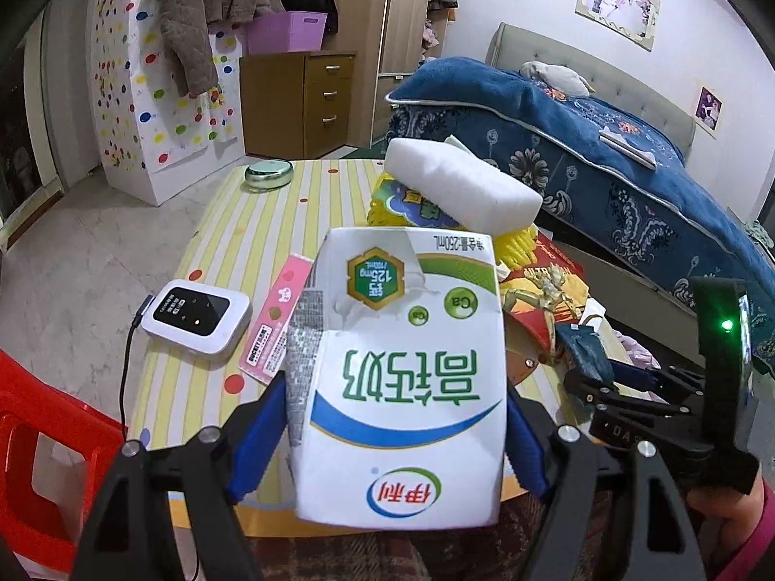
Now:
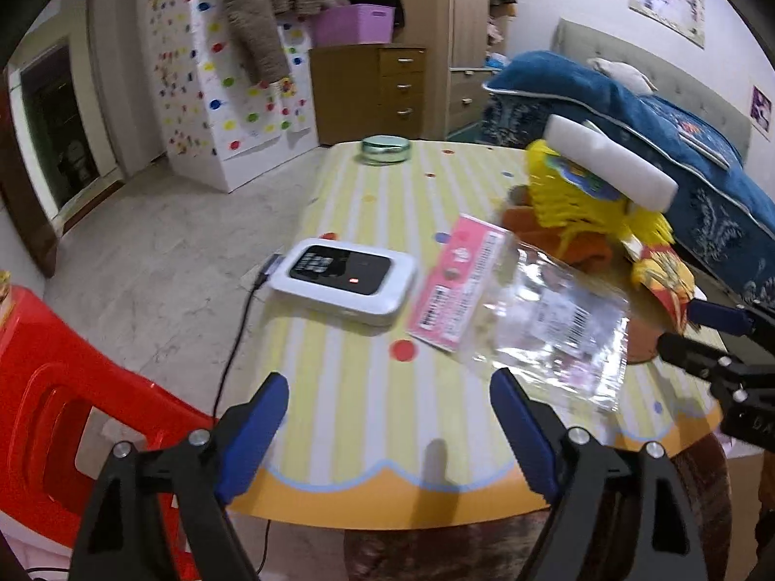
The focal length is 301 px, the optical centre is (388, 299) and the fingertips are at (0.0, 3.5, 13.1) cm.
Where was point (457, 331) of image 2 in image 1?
[273, 366]
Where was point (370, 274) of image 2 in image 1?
[209, 316]
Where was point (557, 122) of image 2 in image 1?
[396, 144]
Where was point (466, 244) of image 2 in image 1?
[290, 284]
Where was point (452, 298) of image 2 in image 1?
[272, 336]
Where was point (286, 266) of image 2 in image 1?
[153, 307]
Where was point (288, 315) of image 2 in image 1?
[157, 350]
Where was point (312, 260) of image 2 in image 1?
[172, 301]
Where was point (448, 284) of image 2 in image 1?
[271, 323]
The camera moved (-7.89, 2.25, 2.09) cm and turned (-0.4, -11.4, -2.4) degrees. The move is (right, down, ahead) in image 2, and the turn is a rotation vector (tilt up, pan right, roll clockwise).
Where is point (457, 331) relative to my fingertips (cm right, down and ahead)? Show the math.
In image 1: (273, 366)
Lens distortion: small
With the camera's turn undone = (273, 366) rotated by (0.4, 11.4, 2.4) degrees = (335, 357)
Disparity in x = 335 - 457 = -122 px
Pixels from centre = 335 - 388 = -53 px
Depth = (focal length * move right - pixels from centre * move ahead) / disparity = (301 * (-7.89) - (-53) * 2.09) / (-122) = (-2374.89 - (-110.77)) / (-122) = -2264.12 / (-122) = 18.6 cm
Right of the camera = (x - centre x) * depth / focal length = (457 - 388) * 18.6 / 301 = 4.3 cm
Down from the camera = (y - centre y) * depth / focal length = (331 - 299) * 18.6 / 301 = 2.0 cm
Offset = (right, down, depth) - fingertips = (4.3, 2.0, 18.6) - (0.0, 3.5, 13.1) = (4.3, -1.5, 5.5) cm
Between the fingers? no
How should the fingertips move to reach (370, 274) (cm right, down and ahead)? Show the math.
In image 1: (209, 316)
Lens distortion: too large to triangulate
Depth by eye ~ 19.5 cm
Right of the camera = (x - centre x) * depth / focal length = (370 - 388) * 19.5 / 301 = -1.2 cm
Down from the camera = (y - centre y) * depth / focal length = (274 - 299) * 19.5 / 301 = -1.6 cm
Offset = (right, down, depth) - fingertips = (-1.2, -1.6, 19.5) - (0.0, 3.5, 13.1) = (-1.2, -5.1, 6.4) cm
Between the fingers? no
